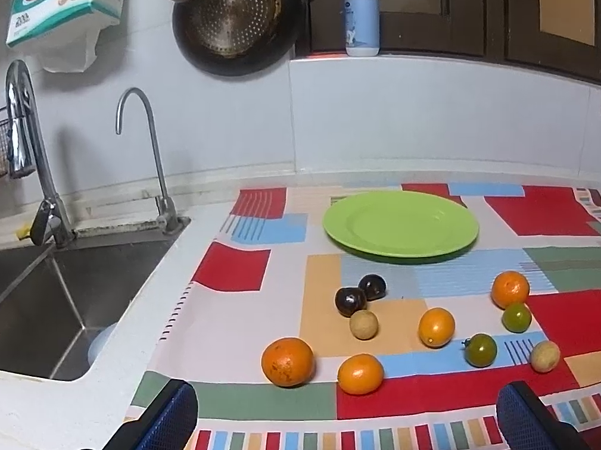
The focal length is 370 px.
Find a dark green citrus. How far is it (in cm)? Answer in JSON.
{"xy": [480, 349], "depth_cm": 28.6}
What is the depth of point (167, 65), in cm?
51.1
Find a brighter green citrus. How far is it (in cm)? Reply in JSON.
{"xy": [517, 317], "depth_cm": 32.1}
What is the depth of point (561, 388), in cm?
26.4
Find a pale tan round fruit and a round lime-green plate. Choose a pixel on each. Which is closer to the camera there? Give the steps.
Pale tan round fruit: at (364, 324), depth ≈ 32.2 cm
Round lime-green plate: at (399, 225), depth ≈ 52.1 cm
Compare the depths: 32.2 < 52.1
Closer to the camera: pale tan round fruit
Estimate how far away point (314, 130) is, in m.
0.602
